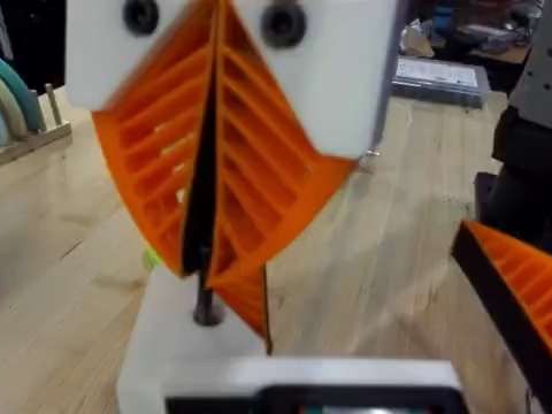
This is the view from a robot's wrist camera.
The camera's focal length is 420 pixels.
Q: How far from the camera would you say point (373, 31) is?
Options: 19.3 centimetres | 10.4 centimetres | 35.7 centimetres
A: 10.4 centimetres
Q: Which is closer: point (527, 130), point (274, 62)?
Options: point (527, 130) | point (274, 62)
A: point (274, 62)
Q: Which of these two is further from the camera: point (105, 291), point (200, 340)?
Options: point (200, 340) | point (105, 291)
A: point (105, 291)
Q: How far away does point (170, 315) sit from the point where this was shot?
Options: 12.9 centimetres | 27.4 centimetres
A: 12.9 centimetres
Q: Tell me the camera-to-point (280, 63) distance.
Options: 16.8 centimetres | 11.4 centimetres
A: 11.4 centimetres
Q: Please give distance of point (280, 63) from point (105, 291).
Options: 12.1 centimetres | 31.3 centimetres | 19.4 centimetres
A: 31.3 centimetres
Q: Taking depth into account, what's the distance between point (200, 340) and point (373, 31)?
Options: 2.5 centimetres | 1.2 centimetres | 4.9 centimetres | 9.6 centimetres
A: 9.6 centimetres
